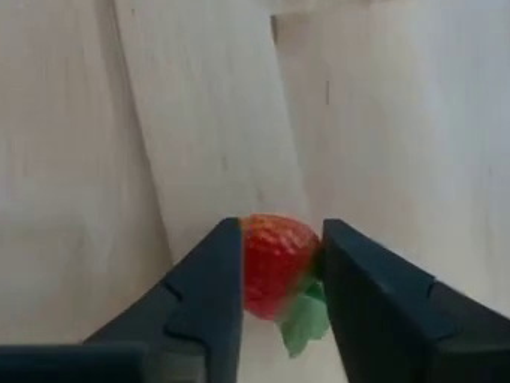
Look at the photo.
In camera coordinates, the strawberry @ <277, 261> has a depth of 4.2 in.
